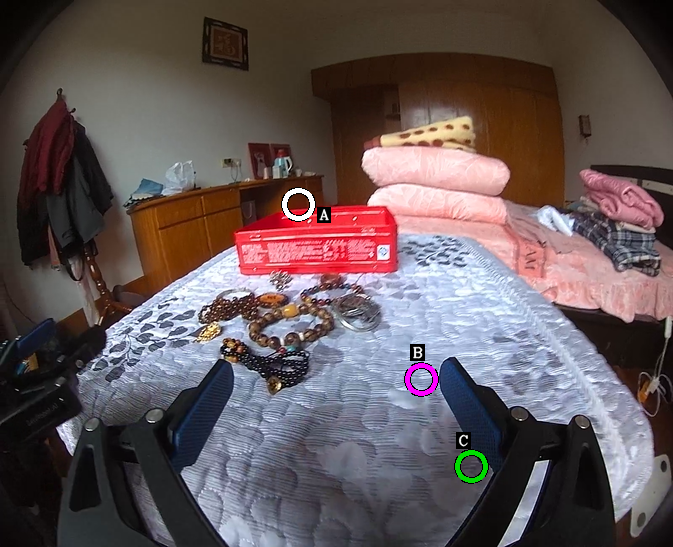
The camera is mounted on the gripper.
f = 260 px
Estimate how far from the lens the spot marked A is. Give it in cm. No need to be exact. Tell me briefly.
The spot marked A sits about 268 centimeters away.

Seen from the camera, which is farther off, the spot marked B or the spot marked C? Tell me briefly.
Probably the spot marked B.

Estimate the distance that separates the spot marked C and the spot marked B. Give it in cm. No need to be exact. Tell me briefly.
Best guess: 8 centimeters.

